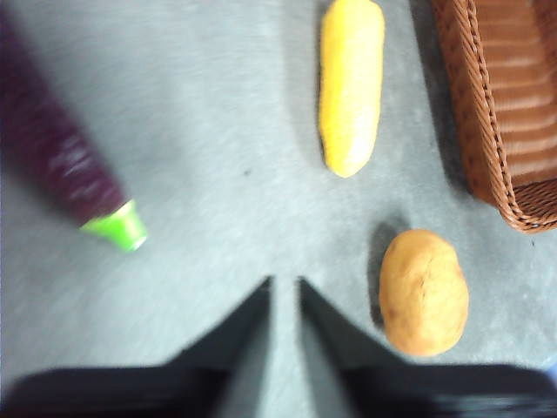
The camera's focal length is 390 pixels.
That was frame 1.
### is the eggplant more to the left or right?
left

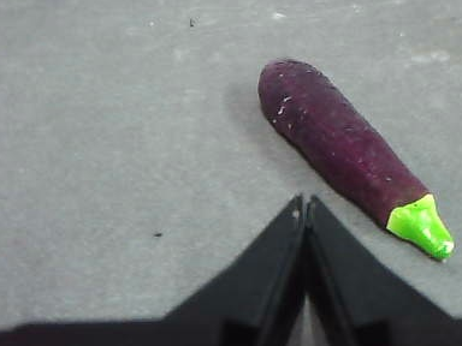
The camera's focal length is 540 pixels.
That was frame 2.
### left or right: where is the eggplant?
right

